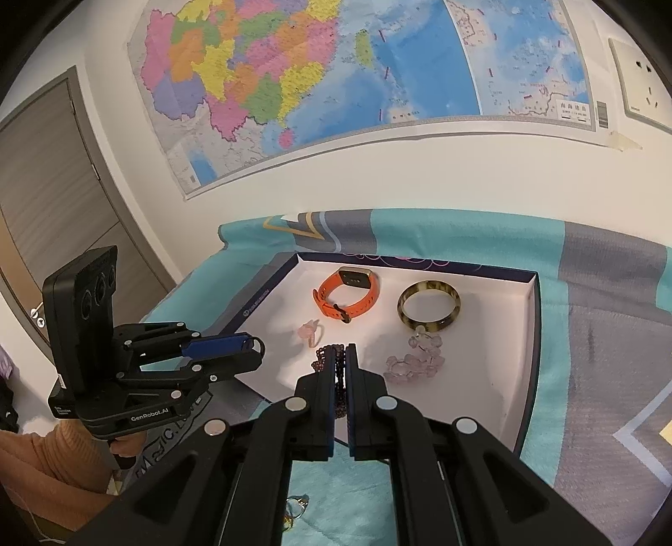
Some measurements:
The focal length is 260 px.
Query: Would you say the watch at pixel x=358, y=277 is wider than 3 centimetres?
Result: yes
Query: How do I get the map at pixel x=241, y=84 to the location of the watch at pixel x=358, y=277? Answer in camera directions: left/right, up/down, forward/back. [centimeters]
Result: 18 centimetres right, 32 centimetres down, 1 centimetre back
